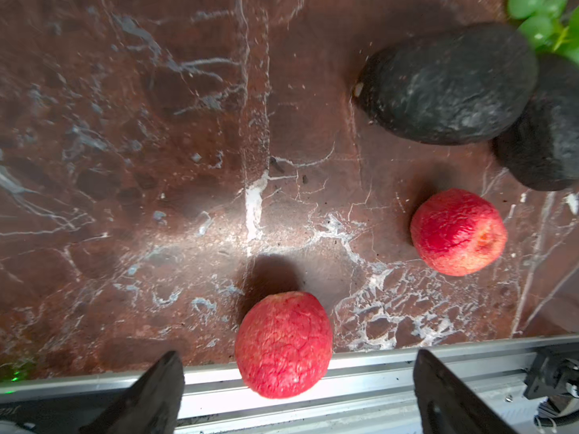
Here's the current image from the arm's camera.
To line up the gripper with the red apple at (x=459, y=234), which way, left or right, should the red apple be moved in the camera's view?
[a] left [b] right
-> a
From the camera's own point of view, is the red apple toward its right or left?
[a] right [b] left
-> a
